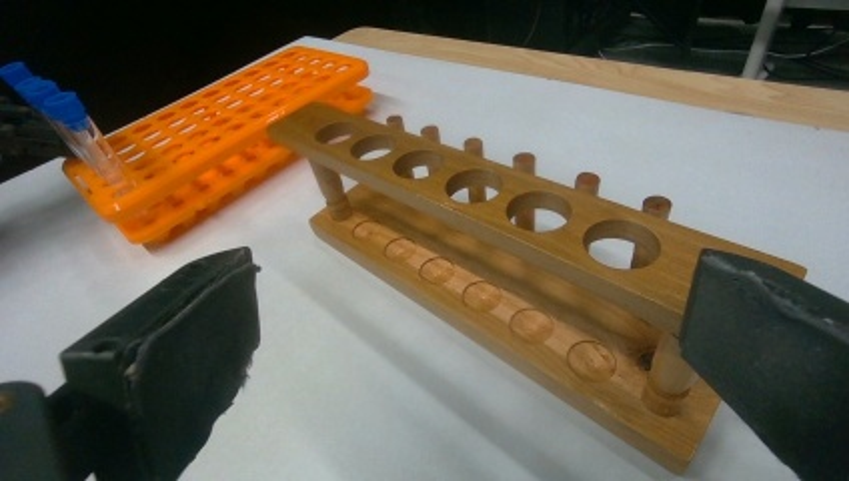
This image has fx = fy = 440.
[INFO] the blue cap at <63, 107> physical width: 0.019 m
